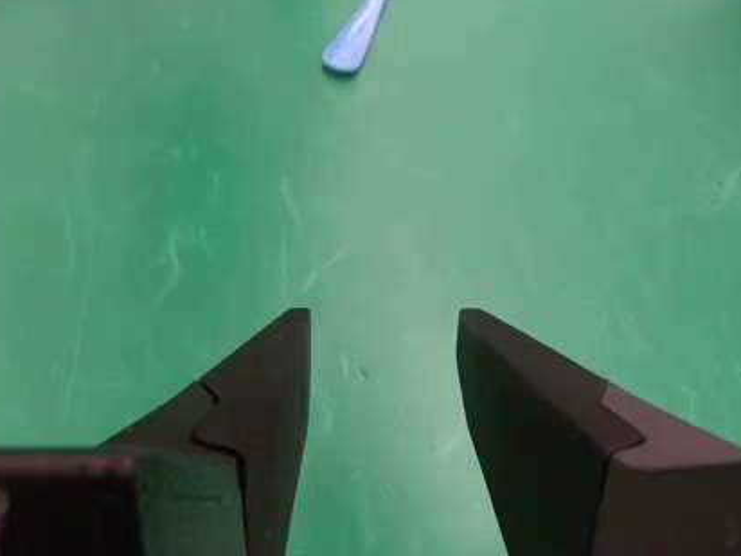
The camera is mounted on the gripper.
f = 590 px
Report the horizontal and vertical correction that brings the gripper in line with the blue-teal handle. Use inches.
0.2 left / 1.5 up
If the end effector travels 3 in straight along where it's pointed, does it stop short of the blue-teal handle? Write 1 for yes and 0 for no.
1
